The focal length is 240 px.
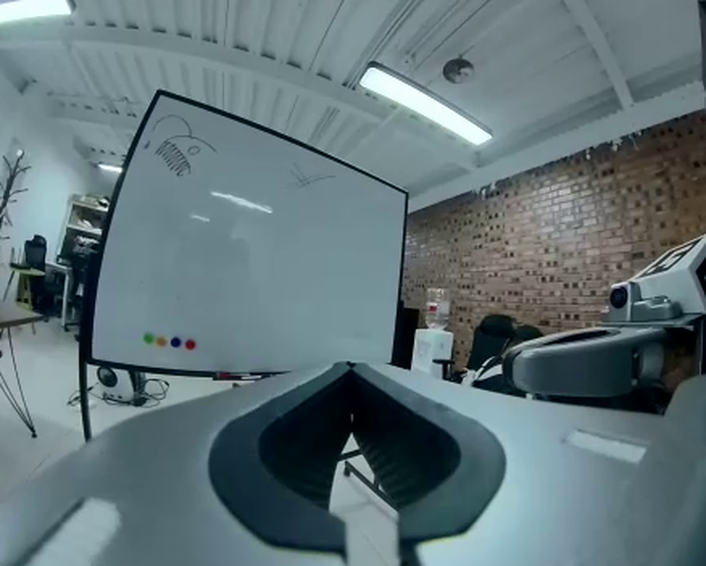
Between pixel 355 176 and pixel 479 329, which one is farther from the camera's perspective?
pixel 479 329

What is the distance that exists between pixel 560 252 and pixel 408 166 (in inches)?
85.16

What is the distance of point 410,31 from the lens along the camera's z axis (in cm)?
112.2

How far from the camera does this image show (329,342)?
979mm

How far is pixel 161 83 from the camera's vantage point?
5.174 ft

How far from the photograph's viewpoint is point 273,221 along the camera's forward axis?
823mm

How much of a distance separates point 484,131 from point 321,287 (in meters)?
1.778

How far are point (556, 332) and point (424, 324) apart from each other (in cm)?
153.1

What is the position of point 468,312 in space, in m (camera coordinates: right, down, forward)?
(1.228, 0.332, 2.484)

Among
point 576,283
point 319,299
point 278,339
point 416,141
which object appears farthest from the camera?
point 416,141

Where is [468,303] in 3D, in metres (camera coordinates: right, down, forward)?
(1.237, 0.247, 2.500)

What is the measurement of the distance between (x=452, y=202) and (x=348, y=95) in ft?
5.870

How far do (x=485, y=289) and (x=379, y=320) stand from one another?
5.622 feet

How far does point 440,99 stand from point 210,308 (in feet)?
6.021

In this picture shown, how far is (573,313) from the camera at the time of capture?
1.543 meters

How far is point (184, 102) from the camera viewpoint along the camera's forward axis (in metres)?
0.594

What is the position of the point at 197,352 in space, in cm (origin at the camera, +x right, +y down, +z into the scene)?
(-48.8, 23.1, 69.5)

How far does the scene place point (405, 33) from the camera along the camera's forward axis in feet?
3.748

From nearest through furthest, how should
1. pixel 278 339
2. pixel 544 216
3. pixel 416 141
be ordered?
pixel 278 339 < pixel 544 216 < pixel 416 141

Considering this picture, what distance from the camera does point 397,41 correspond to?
4.000ft

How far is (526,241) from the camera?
1.953m

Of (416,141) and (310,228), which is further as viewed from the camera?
(416,141)

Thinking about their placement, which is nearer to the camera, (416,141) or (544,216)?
(544,216)
